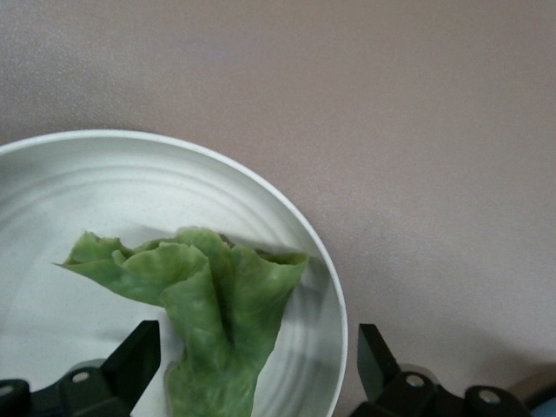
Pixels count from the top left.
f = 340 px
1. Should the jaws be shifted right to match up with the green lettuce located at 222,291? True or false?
False
